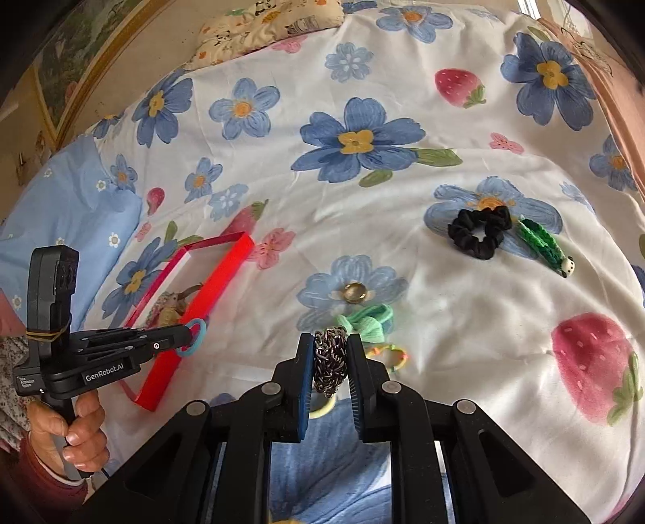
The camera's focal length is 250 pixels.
Estimate the distance from the camera to pixel <431, 412>. (Unit: cm)
Judging by eye, pixel <431, 412> is 6.7 cm from the camera.

Estimate the distance from the camera to pixel <444, 112>. (Unit: cm)
Judging by eye, pixel <444, 112> is 40.5 cm from the camera.

Estimate the distance from the camera to pixel <395, 148>. (Unit: cm)
Judging by eye, pixel <395, 148> is 41.8 cm from the camera.

Estimate the distance from the camera to pixel <154, 416>. (Unit: cm)
Judging by eye, pixel <154, 416> is 19.2 cm from the camera.

Estimate the distance from the camera to pixel <266, 279>. (Unit: cm)
Judging by eye, pixel <266, 279> is 30.3 cm from the camera.

Estimate the distance from the camera to pixel <310, 174>. (Unit: cm)
Judging by eye, pixel <310, 174> is 45.2 cm from the camera.

